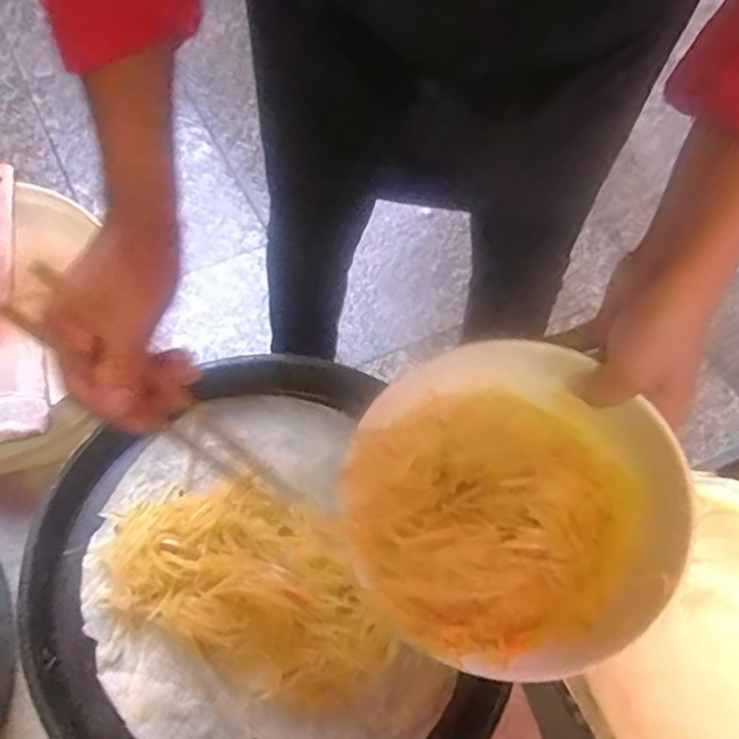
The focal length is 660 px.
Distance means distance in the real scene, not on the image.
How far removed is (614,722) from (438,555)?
22.1 cm

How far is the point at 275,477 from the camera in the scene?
1.714 ft

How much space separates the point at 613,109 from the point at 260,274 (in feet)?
2.44

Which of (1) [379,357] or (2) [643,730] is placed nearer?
(2) [643,730]

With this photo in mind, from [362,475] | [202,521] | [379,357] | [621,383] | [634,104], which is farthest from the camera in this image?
[379,357]

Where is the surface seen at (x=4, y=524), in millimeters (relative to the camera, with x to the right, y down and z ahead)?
(-303, 129, 512)

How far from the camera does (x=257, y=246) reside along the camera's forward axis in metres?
1.24

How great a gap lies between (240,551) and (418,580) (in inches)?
5.40

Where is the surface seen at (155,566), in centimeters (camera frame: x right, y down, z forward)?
(-15.8, 14.5, 46.5)

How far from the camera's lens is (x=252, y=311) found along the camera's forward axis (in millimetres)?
1169

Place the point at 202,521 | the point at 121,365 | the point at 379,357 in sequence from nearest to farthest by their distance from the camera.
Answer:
the point at 121,365 < the point at 202,521 < the point at 379,357

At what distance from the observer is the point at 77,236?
0.66 metres

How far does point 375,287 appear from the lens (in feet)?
4.03

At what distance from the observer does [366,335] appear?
1.18 m

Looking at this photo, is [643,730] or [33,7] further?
[33,7]

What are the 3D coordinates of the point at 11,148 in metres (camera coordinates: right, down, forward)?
(-0.710, -0.435, 1.274)

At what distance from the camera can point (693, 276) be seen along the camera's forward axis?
0.36 m

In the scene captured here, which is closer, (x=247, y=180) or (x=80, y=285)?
(x=80, y=285)

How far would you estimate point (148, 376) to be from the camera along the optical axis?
1.099 ft

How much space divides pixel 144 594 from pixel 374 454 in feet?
0.65

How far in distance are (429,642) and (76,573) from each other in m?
0.26

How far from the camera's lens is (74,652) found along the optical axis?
1.448 ft

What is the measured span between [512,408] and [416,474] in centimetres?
7.8
